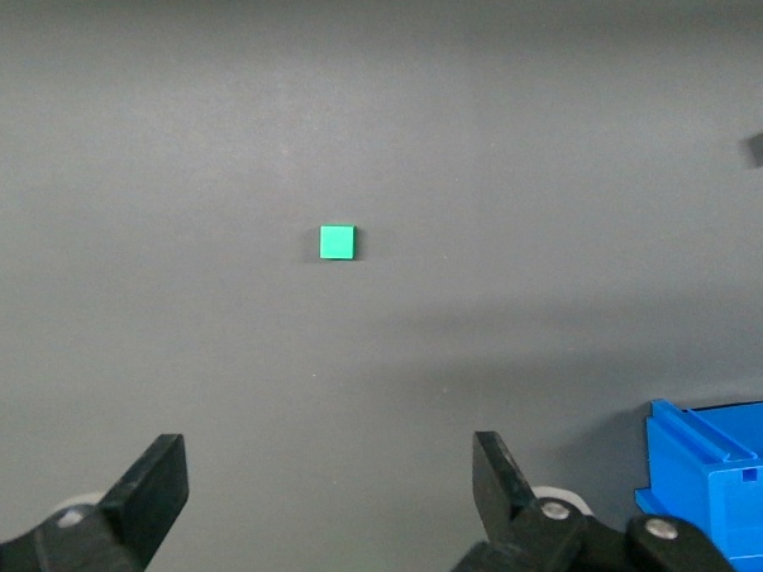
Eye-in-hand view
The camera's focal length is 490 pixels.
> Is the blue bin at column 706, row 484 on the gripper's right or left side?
Right
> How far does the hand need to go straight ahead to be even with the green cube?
About 38.4 centimeters
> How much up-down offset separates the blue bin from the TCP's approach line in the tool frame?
14.9 centimeters down
